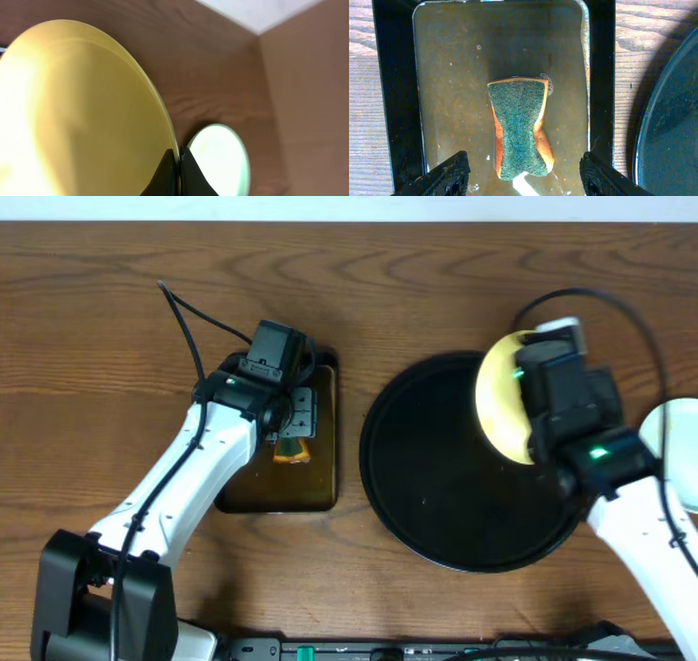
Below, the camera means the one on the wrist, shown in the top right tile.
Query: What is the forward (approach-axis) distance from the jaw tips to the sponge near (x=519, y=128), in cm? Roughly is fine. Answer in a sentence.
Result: The sponge near (x=519, y=128) lies ahead of the gripper tips, along the gripper axis, by 5 cm.
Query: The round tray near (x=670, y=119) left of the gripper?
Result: No.
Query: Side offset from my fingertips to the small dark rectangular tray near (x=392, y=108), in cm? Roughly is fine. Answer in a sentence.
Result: Centering the tool tip on the small dark rectangular tray near (x=392, y=108) calls for a sideways translation of 11 cm to the left.
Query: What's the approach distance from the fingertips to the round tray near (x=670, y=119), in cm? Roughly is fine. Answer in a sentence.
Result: The forward offset of the round tray near (x=670, y=119) from the gripper's fingertips along the gripper's pointing direction is 8 cm.
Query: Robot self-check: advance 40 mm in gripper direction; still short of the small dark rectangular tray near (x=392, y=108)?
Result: Yes.
